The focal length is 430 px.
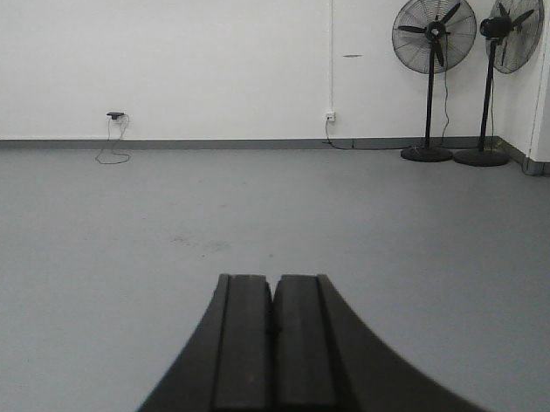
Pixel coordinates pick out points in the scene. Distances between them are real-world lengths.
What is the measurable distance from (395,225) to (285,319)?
7.561 ft

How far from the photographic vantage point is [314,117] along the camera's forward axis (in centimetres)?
379.5

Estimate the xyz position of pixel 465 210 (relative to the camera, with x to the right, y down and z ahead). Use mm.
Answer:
(1070, 26, 2453)

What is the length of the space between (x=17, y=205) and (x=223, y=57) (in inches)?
77.70

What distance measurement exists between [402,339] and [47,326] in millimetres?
1298

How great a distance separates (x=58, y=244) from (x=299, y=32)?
2.452m

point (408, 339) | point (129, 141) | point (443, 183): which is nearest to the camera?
point (408, 339)

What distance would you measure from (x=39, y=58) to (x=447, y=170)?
3.673 m

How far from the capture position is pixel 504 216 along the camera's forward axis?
2.350 meters

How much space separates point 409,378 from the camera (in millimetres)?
86

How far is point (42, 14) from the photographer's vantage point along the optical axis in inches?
149.37

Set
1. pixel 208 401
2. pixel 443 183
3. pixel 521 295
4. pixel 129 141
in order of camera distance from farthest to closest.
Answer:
pixel 129 141 > pixel 443 183 > pixel 521 295 > pixel 208 401

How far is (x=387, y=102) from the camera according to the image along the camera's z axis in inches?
143.18

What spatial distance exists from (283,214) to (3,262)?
1.455 metres

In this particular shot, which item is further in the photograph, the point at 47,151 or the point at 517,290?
the point at 47,151

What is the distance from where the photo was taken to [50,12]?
3.775 meters

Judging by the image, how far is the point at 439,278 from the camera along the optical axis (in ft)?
5.965

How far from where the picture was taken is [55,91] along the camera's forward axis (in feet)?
13.431

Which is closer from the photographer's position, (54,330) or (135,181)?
(54,330)

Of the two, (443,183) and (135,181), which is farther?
(135,181)

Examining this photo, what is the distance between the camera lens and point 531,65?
9.607ft

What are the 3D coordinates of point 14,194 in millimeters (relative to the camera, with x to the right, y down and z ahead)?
(-1873, -86, 3143)

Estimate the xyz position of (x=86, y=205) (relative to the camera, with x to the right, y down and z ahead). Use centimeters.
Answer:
(-122.8, -0.3, 285.0)
